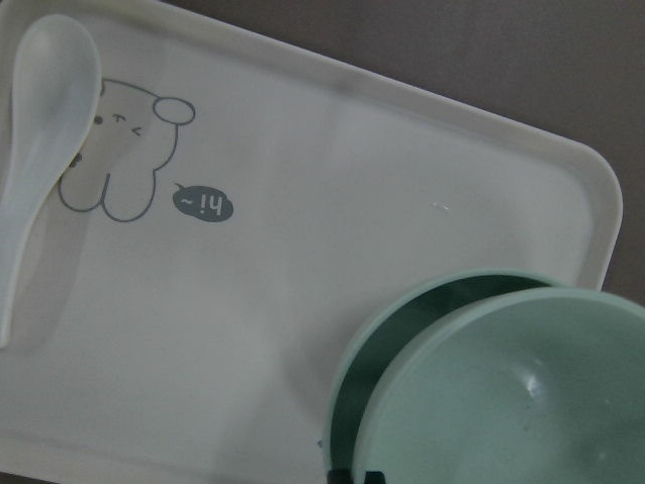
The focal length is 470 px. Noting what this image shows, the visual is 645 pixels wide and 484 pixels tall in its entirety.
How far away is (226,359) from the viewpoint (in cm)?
23.0

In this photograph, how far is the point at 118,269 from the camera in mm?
220

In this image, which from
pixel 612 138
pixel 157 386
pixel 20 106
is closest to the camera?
pixel 20 106

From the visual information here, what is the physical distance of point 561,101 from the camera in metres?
0.243

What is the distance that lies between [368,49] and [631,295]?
0.193 meters

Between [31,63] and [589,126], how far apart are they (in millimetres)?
266

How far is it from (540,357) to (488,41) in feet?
0.506

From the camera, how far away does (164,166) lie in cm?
22.0

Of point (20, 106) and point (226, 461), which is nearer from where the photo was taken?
point (20, 106)

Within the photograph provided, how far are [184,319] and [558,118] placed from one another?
0.705 ft

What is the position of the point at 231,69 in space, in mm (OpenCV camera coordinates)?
(-43, -81, 221)

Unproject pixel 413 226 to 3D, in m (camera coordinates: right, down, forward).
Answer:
(0.046, -0.008, 0.237)

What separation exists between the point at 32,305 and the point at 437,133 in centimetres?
20.9

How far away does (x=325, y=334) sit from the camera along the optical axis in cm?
23.5

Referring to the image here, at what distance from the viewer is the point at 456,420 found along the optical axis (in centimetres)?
19.6

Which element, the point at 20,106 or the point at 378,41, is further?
the point at 378,41

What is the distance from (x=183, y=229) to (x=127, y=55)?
83 mm

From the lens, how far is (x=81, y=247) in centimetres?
21.7

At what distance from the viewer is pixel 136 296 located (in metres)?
0.222

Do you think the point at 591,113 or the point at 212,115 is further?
the point at 591,113

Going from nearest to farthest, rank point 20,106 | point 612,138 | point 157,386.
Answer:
1. point 20,106
2. point 157,386
3. point 612,138

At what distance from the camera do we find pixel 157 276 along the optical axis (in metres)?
0.223

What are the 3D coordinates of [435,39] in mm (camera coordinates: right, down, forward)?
(56, -100, 233)
